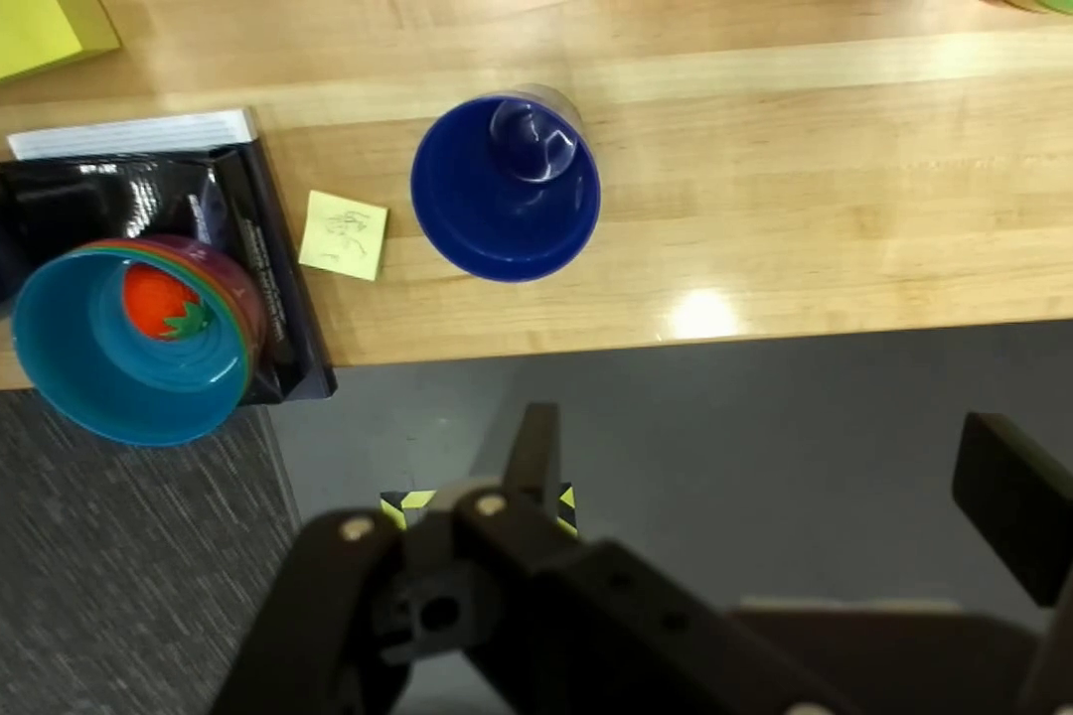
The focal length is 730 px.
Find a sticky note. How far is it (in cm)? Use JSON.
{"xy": [344, 234], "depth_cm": 49.3}
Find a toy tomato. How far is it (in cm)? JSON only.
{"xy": [157, 304], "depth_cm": 39.4}
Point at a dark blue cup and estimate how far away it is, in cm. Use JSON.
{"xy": [505, 189], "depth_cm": 45.5}
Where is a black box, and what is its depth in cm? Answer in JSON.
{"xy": [92, 189], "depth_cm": 43.1}
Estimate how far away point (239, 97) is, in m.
0.462
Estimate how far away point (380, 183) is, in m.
0.489
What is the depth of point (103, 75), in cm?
45.5
